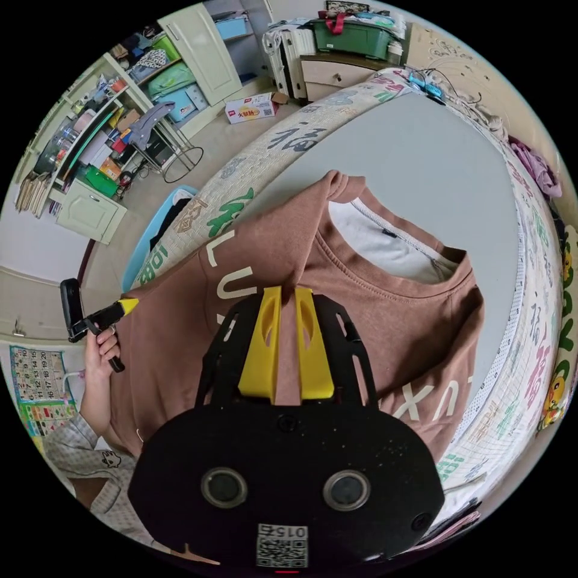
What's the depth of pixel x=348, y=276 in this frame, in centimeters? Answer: 18.3 centimeters.
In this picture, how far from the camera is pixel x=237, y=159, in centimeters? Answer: It's about 30.4 centimeters away.
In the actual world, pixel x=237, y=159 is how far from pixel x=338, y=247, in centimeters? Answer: ~32.0 centimeters
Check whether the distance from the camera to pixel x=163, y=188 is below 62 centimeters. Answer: no
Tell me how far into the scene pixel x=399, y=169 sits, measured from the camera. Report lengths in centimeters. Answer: I'd estimate 21.5 centimeters.
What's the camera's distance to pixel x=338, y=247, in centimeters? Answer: Its depth is about 19.2 centimeters.
